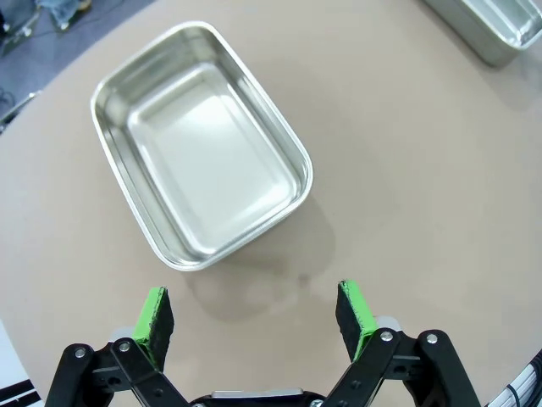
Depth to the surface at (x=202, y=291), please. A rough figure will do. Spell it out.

Ten inches

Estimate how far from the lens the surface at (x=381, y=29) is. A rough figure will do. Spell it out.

Eleven inches

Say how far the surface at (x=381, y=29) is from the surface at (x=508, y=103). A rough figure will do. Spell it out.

Six inches

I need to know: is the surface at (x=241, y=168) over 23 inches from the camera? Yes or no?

No

